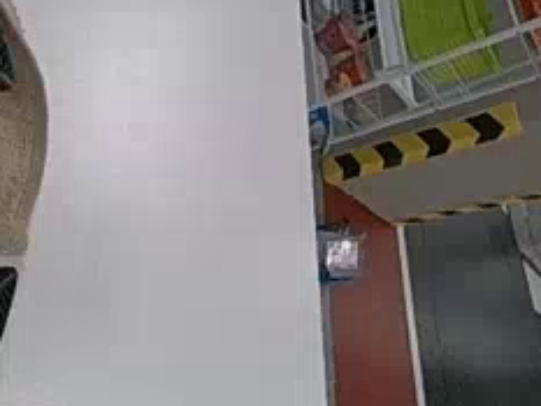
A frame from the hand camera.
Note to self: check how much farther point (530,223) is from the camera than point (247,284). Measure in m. 6.07
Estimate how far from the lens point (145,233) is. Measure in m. 0.28
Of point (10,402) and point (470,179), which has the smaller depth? point (10,402)
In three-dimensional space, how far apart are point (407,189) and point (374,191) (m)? 0.15
